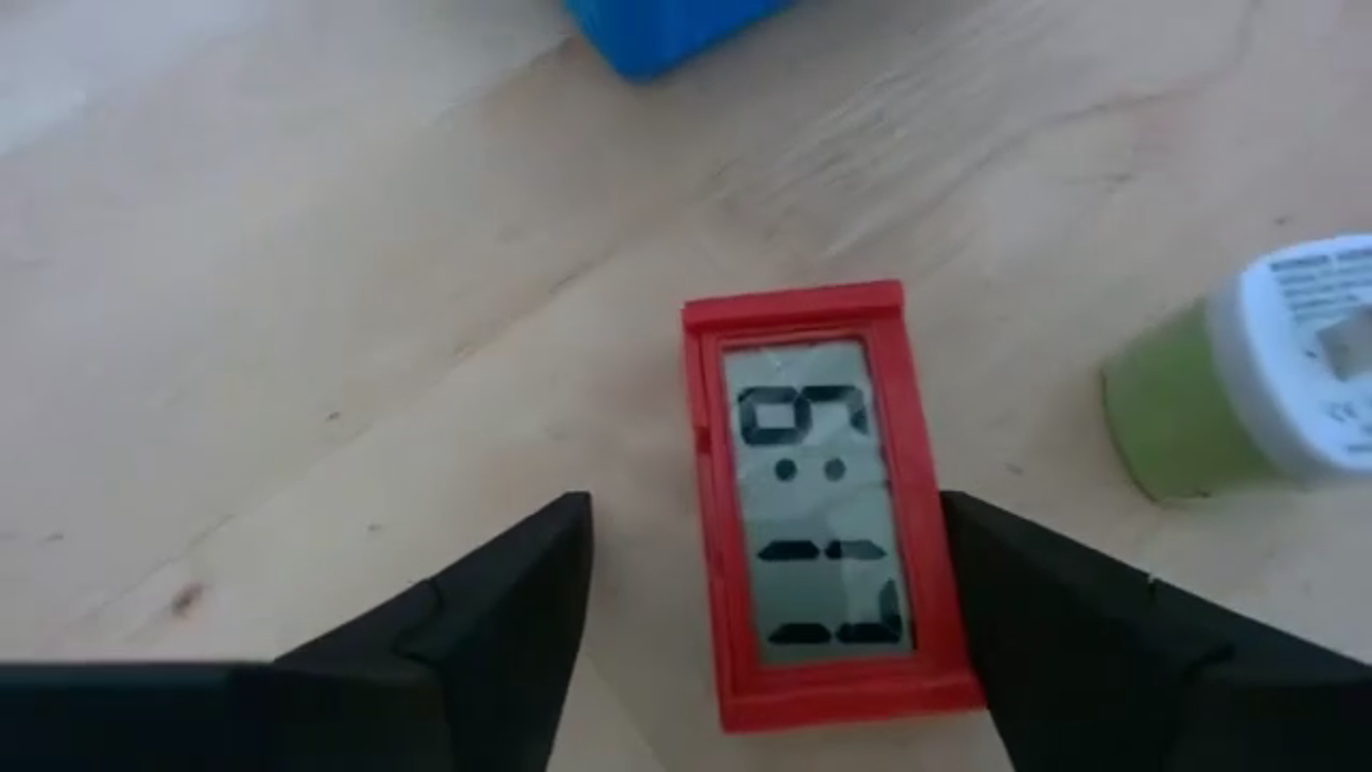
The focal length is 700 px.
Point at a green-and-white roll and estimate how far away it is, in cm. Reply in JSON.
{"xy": [1255, 374], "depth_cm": 8.4}
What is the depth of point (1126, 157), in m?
0.125
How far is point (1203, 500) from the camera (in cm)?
10.7
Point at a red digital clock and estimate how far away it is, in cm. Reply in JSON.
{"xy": [826, 505], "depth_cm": 9.1}
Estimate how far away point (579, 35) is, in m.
0.138
